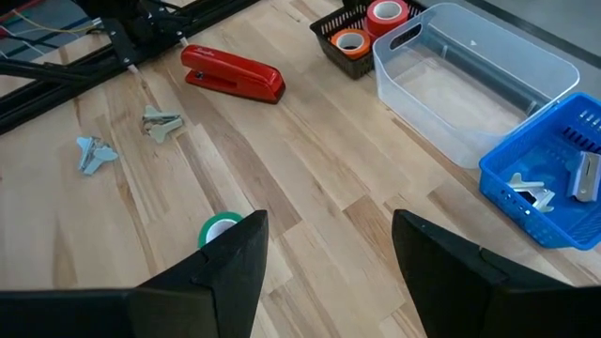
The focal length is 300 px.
Query: How far sideways must you move the gripper to be aligned with the blue bin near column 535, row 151?
A: 27 centimetres left
B: 27 centimetres right
Result: B
Query: What's the lateral misalignment of the green roll relative to the jaws?
A: 11 centimetres right
B: 11 centimetres left
Result: B
Query: How far is the blue bin from where the picture was taken?
A: 21 centimetres
B: 36 centimetres
C: 7 centimetres
D: 12 centimetres
Result: B
Query: Would moving the gripper 11 centimetres in its pointing direction leave it still before the green roll?
A: Yes
B: No
Result: A
